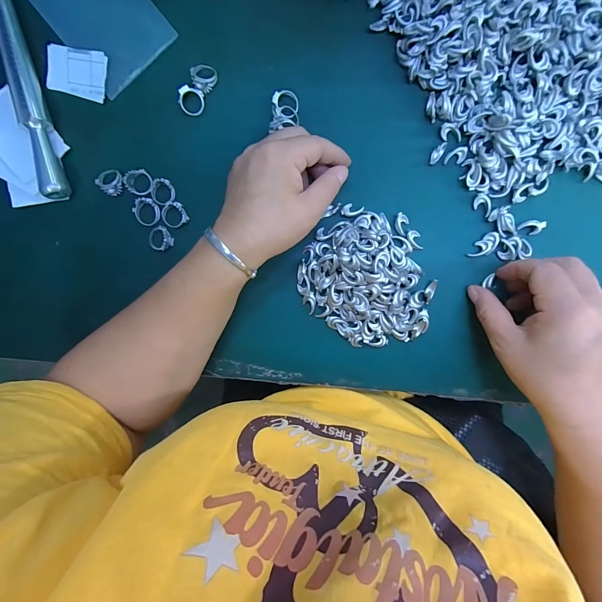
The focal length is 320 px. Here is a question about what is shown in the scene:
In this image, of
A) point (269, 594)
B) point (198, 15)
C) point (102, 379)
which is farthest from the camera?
point (198, 15)

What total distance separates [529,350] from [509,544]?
11.9 cm

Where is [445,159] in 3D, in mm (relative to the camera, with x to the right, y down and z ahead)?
(123, -120, 267)

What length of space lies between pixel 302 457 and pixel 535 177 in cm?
28.8

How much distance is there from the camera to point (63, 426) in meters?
0.193

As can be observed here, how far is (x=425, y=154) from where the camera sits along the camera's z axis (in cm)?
26.8

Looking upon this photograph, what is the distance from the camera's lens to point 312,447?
197 millimetres

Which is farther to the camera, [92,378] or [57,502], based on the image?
[92,378]

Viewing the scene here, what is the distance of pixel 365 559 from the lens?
14.2cm

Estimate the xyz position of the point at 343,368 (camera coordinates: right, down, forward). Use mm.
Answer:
(40, 63, 291)

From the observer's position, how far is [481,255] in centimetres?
27.2

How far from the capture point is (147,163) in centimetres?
28.0

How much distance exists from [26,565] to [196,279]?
157 mm

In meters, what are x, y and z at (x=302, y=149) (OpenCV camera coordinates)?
(0.001, -0.105, 0.218)

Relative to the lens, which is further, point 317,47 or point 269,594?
point 317,47

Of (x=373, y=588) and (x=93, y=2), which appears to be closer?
(x=373, y=588)

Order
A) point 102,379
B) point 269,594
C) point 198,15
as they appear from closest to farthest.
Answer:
point 269,594 < point 102,379 < point 198,15

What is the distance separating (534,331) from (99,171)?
14.69 inches

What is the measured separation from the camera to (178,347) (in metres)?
0.232

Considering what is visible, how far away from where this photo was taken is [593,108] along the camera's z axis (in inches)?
9.82

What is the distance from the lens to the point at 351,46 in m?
0.265

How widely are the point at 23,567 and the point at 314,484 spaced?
0.126 m

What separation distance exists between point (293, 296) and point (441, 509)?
183 mm
